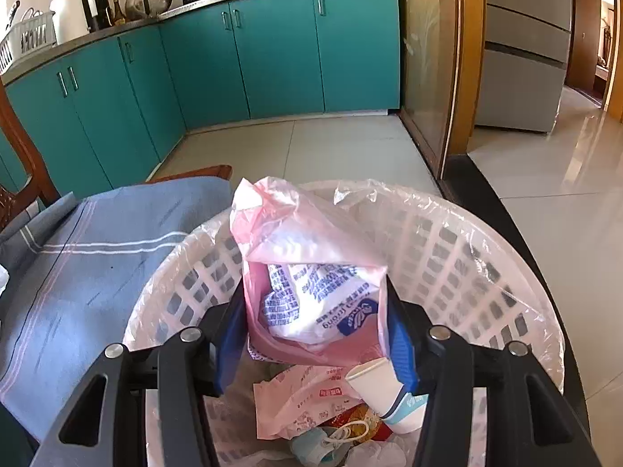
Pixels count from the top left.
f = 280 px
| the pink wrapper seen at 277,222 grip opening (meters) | 0.05 |
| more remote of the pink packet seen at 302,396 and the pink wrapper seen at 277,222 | pink packet |
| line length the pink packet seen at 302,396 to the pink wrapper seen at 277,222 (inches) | 8 |
